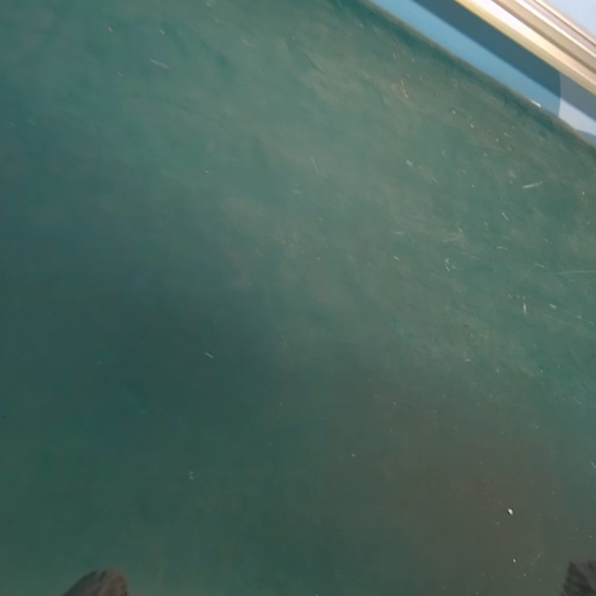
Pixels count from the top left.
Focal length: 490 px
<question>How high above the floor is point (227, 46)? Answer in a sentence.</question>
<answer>Its height is 0.0cm.</answer>
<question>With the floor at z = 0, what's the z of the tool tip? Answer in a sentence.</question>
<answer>The drop is 18.7cm.</answer>
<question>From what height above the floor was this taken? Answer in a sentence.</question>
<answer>It's 28.3cm up.</answer>
